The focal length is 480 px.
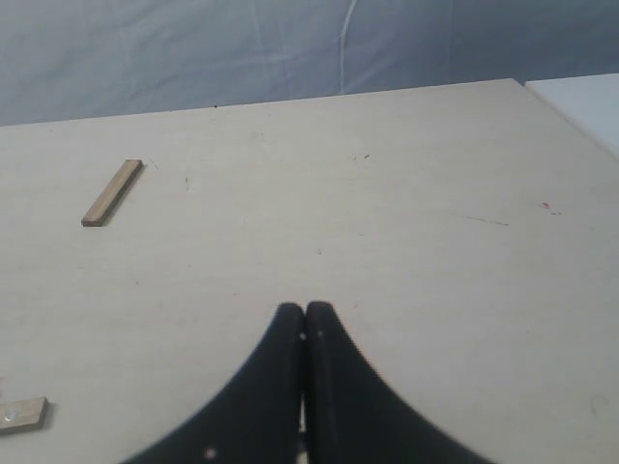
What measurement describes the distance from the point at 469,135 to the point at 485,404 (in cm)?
34.7

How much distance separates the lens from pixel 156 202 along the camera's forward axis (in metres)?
0.479

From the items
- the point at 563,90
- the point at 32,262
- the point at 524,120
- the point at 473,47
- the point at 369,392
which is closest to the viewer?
the point at 369,392

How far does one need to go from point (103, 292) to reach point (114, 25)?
0.502 m

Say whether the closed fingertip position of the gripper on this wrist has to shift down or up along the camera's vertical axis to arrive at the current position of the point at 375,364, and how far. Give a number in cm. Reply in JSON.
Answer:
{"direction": "down", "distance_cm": 6.8}

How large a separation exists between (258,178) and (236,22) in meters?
0.344

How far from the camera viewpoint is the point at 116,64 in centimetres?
75.5

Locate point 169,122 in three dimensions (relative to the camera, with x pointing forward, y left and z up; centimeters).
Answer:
(62.9, 18.2, 12.0)

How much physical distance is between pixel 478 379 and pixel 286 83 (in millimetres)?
595

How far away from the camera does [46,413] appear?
29.9 centimetres

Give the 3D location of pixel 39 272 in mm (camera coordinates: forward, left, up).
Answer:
(404, 226, -49)

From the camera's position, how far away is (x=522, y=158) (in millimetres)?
511

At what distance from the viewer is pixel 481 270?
0.379 metres

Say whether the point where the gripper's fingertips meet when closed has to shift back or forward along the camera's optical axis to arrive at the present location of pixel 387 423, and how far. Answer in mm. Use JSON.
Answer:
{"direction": "back", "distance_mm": 52}

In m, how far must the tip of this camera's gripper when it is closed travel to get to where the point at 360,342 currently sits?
0.220

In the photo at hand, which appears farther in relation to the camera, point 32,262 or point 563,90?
point 563,90

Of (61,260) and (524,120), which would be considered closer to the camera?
(61,260)

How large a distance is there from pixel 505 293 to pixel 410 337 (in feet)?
0.282

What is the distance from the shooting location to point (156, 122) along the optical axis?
63.1cm

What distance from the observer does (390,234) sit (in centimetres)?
42.0

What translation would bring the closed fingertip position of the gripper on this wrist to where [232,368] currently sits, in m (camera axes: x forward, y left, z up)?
(0.197, 0.050, -0.071)

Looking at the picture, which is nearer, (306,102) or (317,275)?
(317,275)

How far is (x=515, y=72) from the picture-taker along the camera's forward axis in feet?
2.605

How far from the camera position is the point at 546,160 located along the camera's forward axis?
504 mm

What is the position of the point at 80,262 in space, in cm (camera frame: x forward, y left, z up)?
(41.2, 19.5, -4.2)

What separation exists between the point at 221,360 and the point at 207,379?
1.6 centimetres

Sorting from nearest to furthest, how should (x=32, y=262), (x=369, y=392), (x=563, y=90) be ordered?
1. (x=369, y=392)
2. (x=32, y=262)
3. (x=563, y=90)
